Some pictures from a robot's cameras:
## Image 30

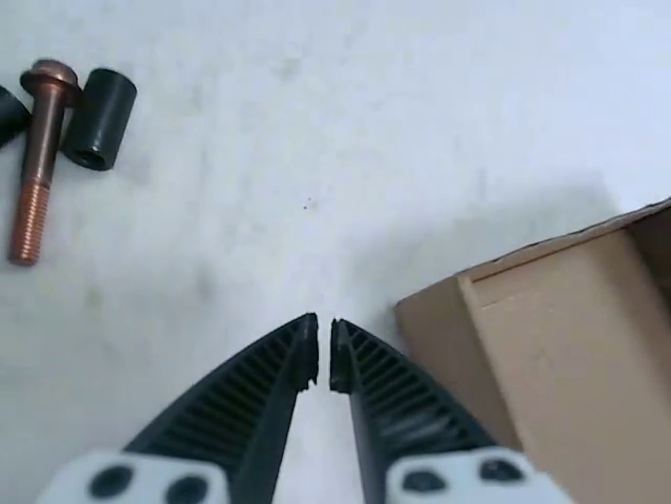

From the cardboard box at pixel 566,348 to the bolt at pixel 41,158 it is 9 inches.
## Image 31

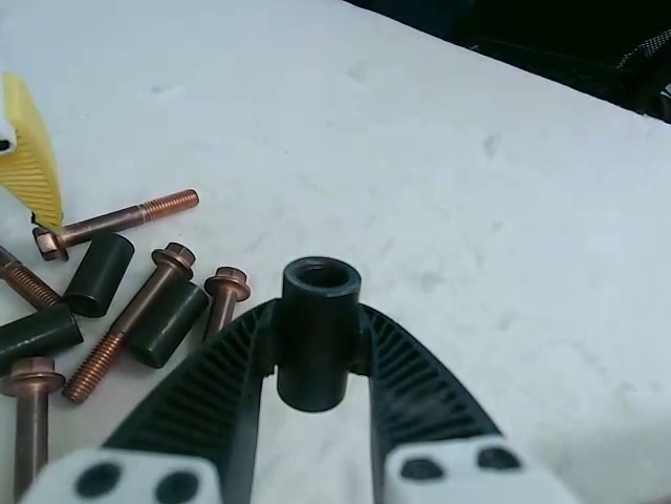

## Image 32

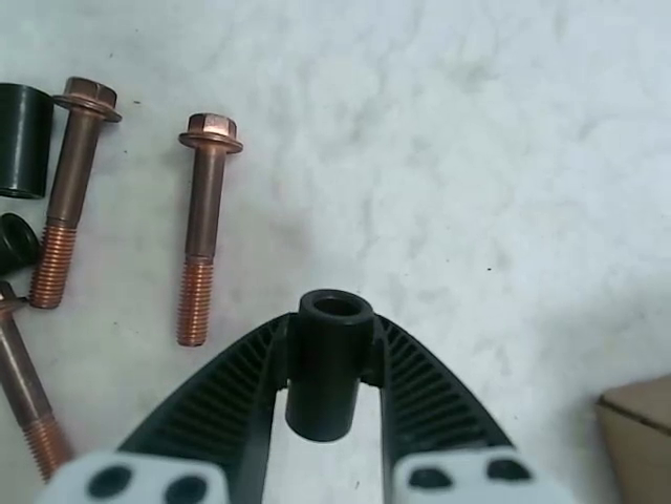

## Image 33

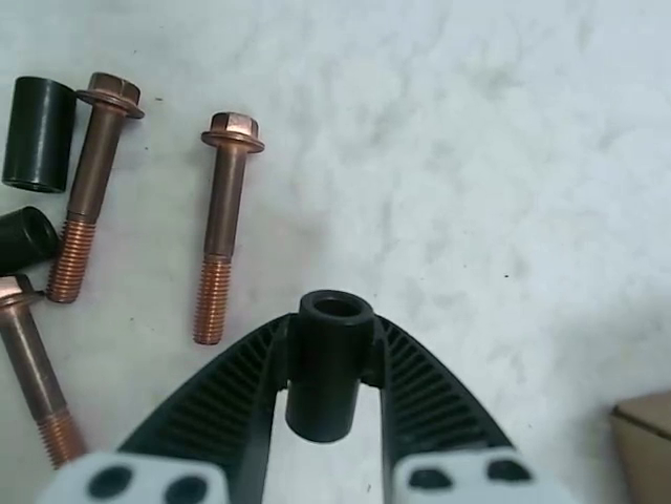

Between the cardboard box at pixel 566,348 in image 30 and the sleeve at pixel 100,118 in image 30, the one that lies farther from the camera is the cardboard box.
